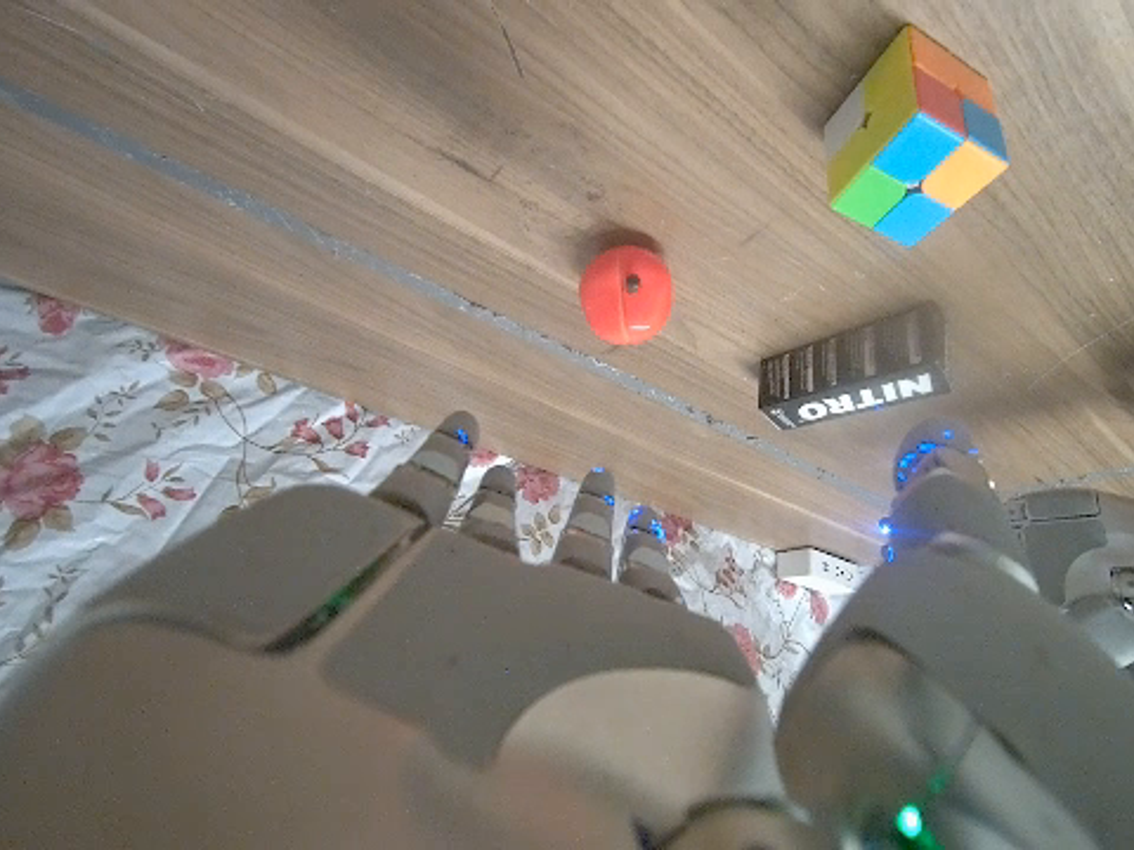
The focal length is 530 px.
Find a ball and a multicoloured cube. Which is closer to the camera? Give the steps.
Ball: at (624, 289), depth ~ 31.4 cm
Multicoloured cube: at (915, 135), depth ~ 20.4 cm
Depths: 20.4 < 31.4
Closer to the camera: multicoloured cube
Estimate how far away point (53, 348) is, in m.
0.468
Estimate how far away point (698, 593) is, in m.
0.767
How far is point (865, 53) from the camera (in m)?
0.226
